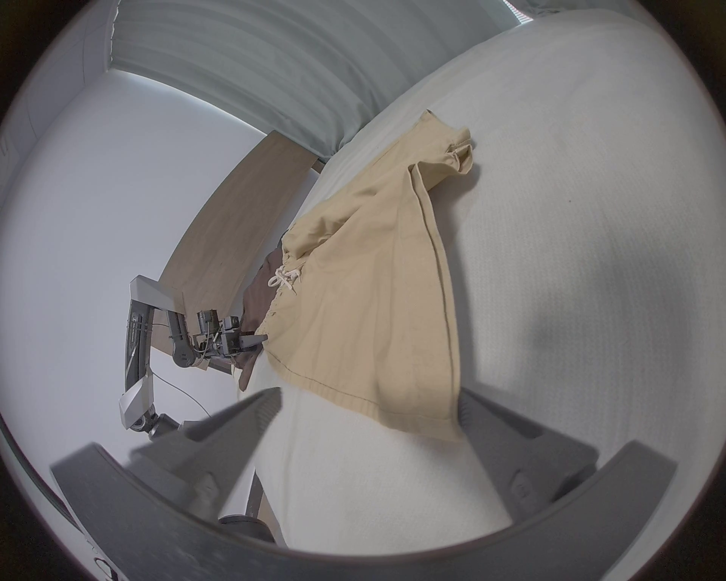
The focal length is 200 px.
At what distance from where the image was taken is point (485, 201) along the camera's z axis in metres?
0.128

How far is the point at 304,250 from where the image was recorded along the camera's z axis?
1.239 ft

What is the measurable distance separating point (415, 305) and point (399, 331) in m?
0.018

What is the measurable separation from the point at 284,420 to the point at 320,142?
152.0cm

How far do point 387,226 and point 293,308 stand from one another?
0.256 m

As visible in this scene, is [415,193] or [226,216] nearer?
[415,193]

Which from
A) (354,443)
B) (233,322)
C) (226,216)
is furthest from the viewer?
(226,216)

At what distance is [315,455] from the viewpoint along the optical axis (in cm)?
15.1

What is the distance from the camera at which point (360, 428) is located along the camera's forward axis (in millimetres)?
132

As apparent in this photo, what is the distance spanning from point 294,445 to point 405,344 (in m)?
0.196

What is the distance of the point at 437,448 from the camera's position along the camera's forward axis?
0.086 m

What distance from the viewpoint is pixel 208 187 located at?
0.884 metres

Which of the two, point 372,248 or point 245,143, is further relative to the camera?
point 245,143

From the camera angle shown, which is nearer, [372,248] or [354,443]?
[354,443]

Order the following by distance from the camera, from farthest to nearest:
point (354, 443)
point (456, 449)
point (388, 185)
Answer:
point (388, 185) > point (354, 443) > point (456, 449)

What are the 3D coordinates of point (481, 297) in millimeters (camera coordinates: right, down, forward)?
(72, 4, 106)

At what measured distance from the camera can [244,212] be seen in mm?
951

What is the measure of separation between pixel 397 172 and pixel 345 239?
10.4 centimetres

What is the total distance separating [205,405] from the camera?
761 millimetres

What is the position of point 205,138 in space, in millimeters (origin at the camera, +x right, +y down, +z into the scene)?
(-1020, -996, 858)

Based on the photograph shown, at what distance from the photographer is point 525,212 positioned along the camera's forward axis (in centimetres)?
9.9

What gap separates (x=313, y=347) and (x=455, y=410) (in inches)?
7.34

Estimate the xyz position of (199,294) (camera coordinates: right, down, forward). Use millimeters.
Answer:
(-790, 18, 789)
